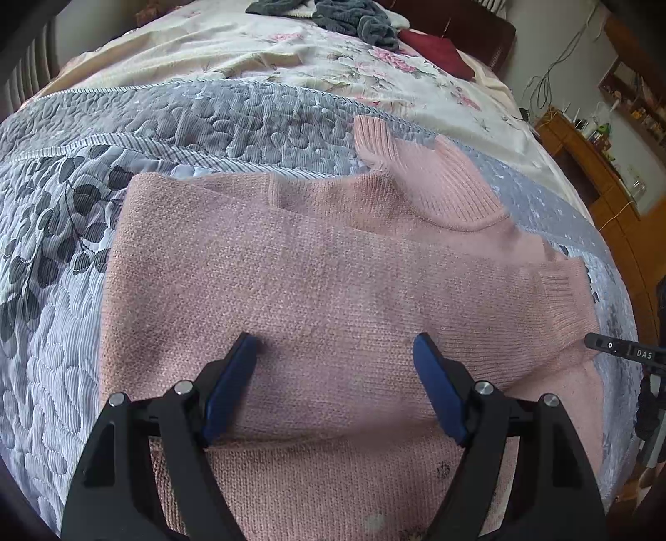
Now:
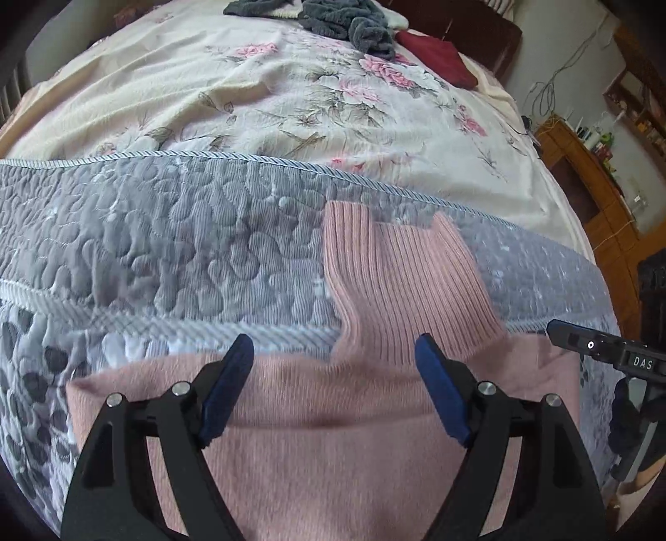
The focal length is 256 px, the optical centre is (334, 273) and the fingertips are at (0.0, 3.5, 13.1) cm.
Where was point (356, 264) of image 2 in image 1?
[379, 150]
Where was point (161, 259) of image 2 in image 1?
[237, 124]
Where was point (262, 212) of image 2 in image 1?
[311, 112]
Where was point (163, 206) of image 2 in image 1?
[240, 98]
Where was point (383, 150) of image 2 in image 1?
[393, 98]
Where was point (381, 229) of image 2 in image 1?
[395, 140]
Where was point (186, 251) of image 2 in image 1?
[256, 123]
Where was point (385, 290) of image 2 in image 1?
[403, 167]
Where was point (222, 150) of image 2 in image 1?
[276, 82]
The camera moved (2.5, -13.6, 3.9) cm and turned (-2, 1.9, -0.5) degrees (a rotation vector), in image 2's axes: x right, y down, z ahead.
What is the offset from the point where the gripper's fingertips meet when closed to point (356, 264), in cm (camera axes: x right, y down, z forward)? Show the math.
Match in image 1: (379, 150)
Lens distortion: too large to triangulate
Depth by eye ≈ 21.2 cm
Right of the camera = (x - centre x) * depth / focal length = (356 - 334) * 21.2 / 256 = 1.8 cm
Down from the camera = (y - centre y) * depth / focal length = (264 - 273) * 21.2 / 256 = -0.7 cm
From the fingertips = (right, down, depth) - fingertips = (1.8, -0.7, 21.2) - (0.0, 3.5, 13.1) = (1.8, -4.2, 8.1) cm
If I closed now, would that point be between the fingertips? no
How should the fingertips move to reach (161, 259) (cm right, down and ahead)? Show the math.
Match in image 1: (237, 124)
Lens distortion: too large to triangulate
Depth by eye ≈ 14.9 cm
Right of the camera ≈ -12.1 cm
Down from the camera ≈ -1.0 cm
From the fingertips = (right, down, depth) - fingertips = (-12.1, -1.0, 14.9) - (0.0, 3.5, 13.1) = (-12.1, -4.5, 1.8) cm
If I closed now, would that point be between the fingertips? no
